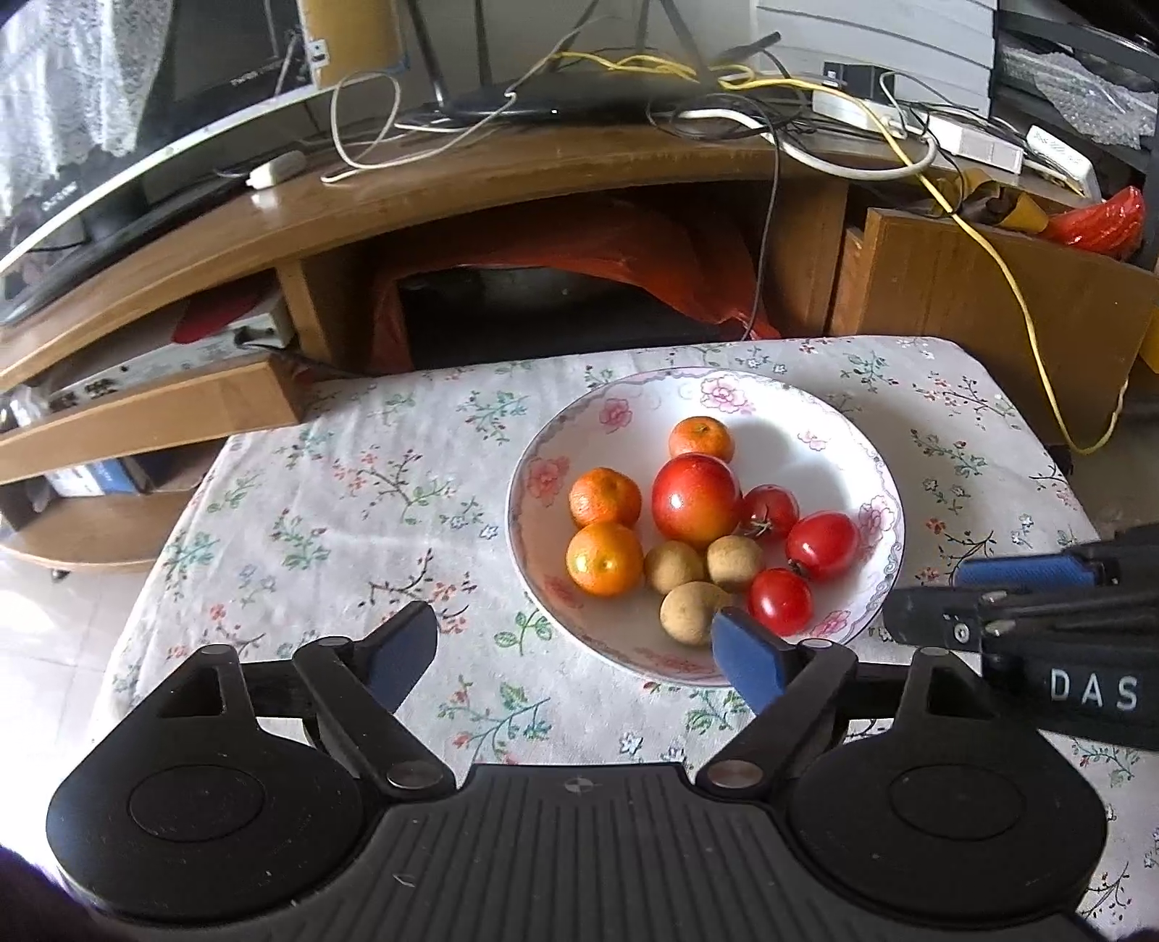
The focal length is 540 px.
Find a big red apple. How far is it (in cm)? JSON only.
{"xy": [694, 488], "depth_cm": 22.6}
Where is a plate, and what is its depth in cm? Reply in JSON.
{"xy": [795, 443], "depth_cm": 27.5}
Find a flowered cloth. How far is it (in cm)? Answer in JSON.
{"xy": [316, 527], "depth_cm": 28.2}
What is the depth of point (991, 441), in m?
0.272
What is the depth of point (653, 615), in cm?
22.1
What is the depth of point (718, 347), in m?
0.361
